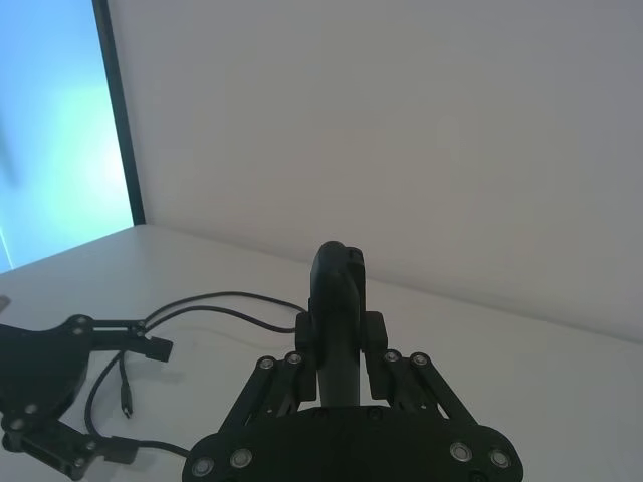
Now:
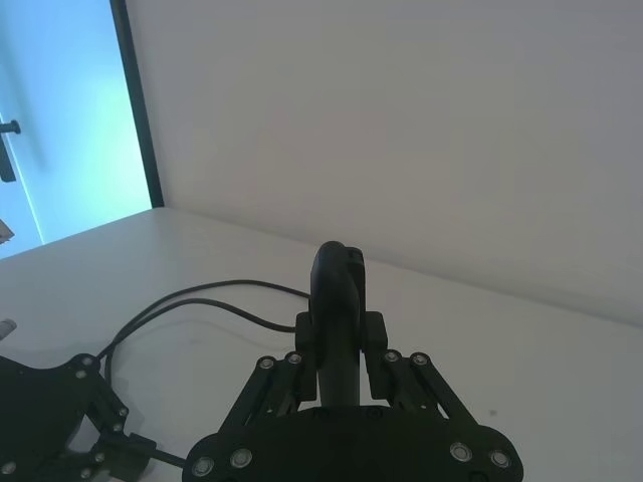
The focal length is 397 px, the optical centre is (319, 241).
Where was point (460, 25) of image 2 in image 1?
[413, 90]
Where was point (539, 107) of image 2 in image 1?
[472, 158]
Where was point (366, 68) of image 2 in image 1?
[337, 116]
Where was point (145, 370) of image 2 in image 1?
[152, 369]
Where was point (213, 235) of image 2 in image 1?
[197, 253]
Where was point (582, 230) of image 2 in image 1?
[505, 254]
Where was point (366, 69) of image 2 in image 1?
[337, 117]
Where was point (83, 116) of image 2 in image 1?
[63, 135]
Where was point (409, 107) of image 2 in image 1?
[372, 151]
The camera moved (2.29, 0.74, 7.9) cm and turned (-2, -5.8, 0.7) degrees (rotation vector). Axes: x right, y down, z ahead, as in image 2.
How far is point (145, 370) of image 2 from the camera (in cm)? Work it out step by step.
Match in image 1: (152, 369)
Lens distortion: small
Corrected for the turn = (152, 369) rotated by (2, 5.8, -0.7) degrees = (200, 351)
Parallax in x = 200 - 145 = 55 px
Pixels from centre = 200 - 319 = -119 px
Depth = (focal length * move right - pixels from centre * move ahead) / parallax = (397 * 2.29 - (-119) * 7.9) / 55 = (909.13 - (-940.1)) / 55 = 1849.23 / 55 = 33.6 cm
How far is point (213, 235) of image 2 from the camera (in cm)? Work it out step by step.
Match in image 1: (197, 253)
Lens distortion: small
Corrected for the turn = (197, 253) rotated by (2, 5.8, -0.7) degrees = (240, 240)
Parallax in x = 240 - 213 = 27 px
Pixels from centre = 240 - 319 = -79 px
Depth = (focal length * move right - pixels from centre * move ahead) / parallax = (397 * 2.29 - (-79) * 7.9) / 27 = (909.13 - (-624.1)) / 27 = 1533.23 / 27 = 56.8 cm
